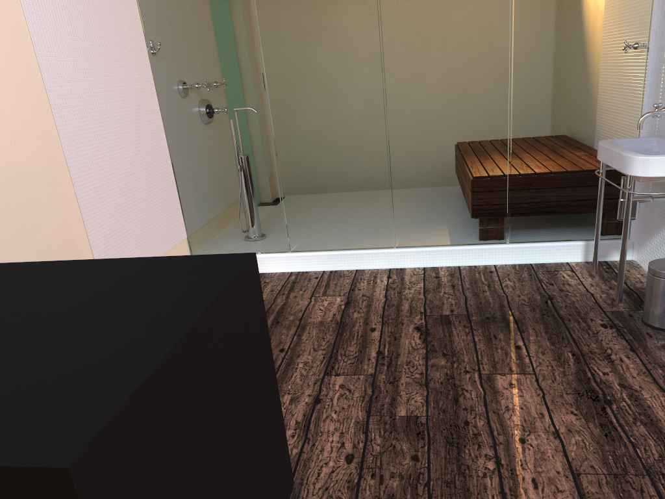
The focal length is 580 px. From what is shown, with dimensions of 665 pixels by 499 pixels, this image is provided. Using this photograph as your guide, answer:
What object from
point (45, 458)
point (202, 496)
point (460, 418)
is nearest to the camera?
point (45, 458)

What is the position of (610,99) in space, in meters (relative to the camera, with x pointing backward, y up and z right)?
(-3.12, 0.94, 1.51)

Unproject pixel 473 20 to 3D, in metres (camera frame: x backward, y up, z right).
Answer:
(-3.09, 1.35, 0.76)

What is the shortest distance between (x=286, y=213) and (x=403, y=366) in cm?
152

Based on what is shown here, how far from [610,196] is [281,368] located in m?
2.16

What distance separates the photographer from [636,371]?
225cm

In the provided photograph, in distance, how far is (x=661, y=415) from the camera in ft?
6.47

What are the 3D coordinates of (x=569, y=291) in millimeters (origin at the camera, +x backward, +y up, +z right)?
(-3045, -100, 1256)

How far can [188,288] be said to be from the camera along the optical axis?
1.27m

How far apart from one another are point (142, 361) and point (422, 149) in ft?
8.83

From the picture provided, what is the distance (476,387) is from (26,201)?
1.92m

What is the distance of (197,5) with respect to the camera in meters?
3.26

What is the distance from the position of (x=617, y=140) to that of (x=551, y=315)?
3.18ft

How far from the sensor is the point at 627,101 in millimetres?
3115

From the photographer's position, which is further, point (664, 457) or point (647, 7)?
point (647, 7)

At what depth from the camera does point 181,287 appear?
1.28m

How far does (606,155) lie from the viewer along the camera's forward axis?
2752 mm

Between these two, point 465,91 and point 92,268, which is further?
point 465,91

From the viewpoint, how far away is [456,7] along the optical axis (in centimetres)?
308

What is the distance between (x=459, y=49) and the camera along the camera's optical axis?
3.15 meters

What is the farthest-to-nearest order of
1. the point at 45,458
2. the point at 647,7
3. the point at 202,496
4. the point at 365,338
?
the point at 647,7, the point at 365,338, the point at 202,496, the point at 45,458

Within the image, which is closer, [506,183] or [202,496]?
[202,496]

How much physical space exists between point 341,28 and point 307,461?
236cm
